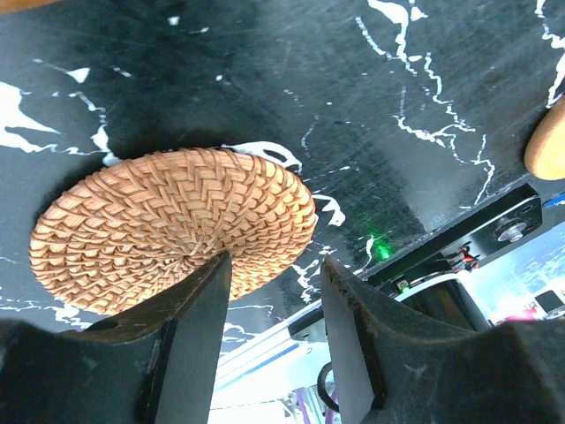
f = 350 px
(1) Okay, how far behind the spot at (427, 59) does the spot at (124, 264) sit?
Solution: 0.022m.
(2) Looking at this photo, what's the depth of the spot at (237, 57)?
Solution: 0.087m.
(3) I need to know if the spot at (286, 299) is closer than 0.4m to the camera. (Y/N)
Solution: Y.
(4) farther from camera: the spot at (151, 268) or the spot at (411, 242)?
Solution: The spot at (411, 242).
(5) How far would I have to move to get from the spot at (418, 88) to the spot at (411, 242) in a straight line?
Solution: 0.123m.
